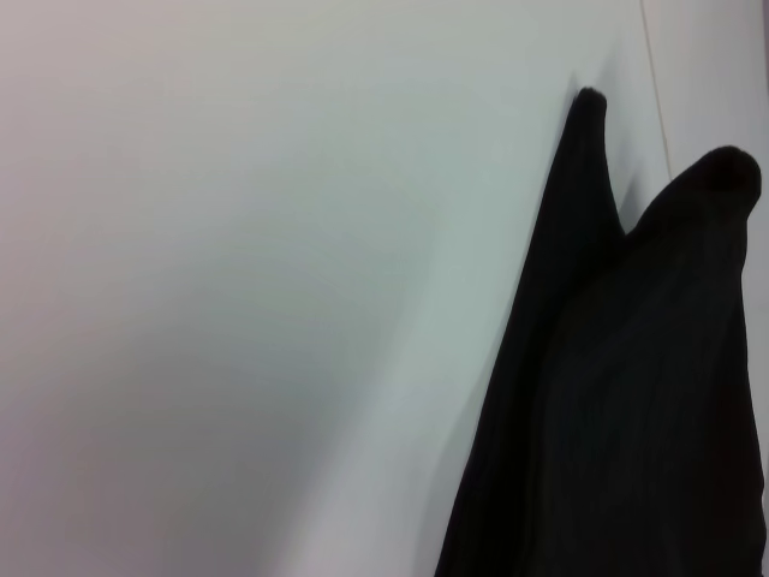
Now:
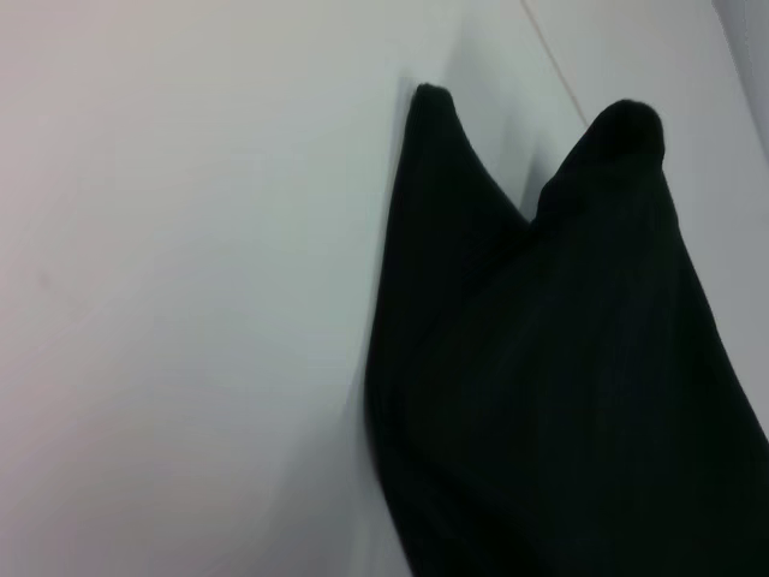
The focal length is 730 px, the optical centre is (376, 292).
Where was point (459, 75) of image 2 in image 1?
[603, 89]
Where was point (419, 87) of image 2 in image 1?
[583, 90]
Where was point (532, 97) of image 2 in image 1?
[641, 128]
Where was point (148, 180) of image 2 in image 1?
[435, 94]
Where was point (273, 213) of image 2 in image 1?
[487, 150]
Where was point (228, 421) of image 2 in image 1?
[440, 292]
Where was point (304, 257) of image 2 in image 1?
[496, 192]
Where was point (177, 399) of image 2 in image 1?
[420, 261]
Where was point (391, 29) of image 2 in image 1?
[572, 35]
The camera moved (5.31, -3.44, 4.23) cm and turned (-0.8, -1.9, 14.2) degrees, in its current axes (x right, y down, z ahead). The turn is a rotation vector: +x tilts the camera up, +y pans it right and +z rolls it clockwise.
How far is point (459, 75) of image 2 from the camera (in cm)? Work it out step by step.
Match in image 1: (603, 89)
Lens distortion: small
With the camera's turn undone = (603, 89) rotated by (0.8, 1.9, -14.2) degrees = (572, 23)
Parallax in x = 572 - 459 = 113 px
Pixels from centre = 572 - 376 = 196 px
Depth = (focal length * move right - pixels from centre * move ahead) / parallax = (730 * 5.31 - 196 * 4.23) / 113 = (3876.3 - 829.08) / 113 = 3047.22 / 113 = 27.0 cm
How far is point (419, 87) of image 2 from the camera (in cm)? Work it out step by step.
Match in image 1: (583, 90)
Lens distortion: small
With the camera's turn undone = (583, 90) rotated by (0.8, 1.9, -14.2) degrees = (552, 29)
Parallax in x = 552 - 419 = 133 px
Pixels from centre = 552 - 376 = 176 px
Depth = (focal length * move right - pixels from centre * move ahead) / parallax = (730 * 5.31 - 176 * 4.23) / 133 = (3876.3 - 744.48) / 133 = 3131.82 / 133 = 23.5 cm
